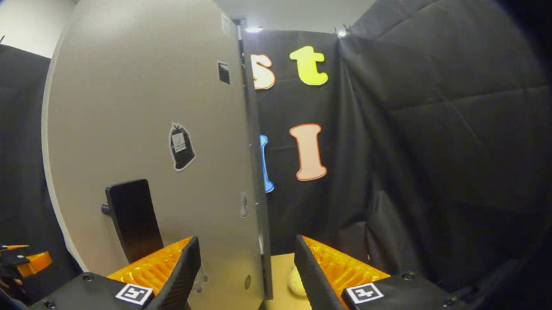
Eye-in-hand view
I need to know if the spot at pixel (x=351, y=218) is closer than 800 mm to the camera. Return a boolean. true
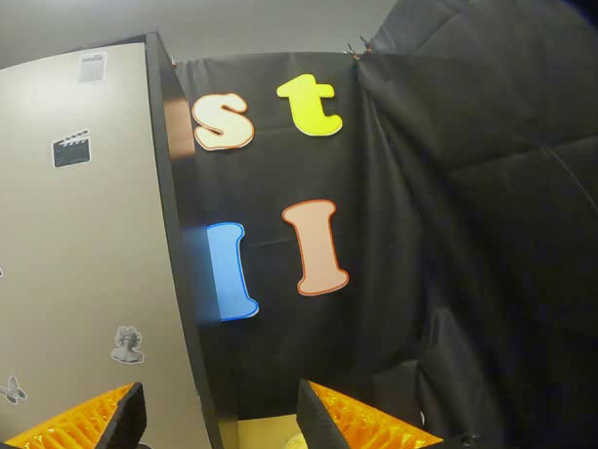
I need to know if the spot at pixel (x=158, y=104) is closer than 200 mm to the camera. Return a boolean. false
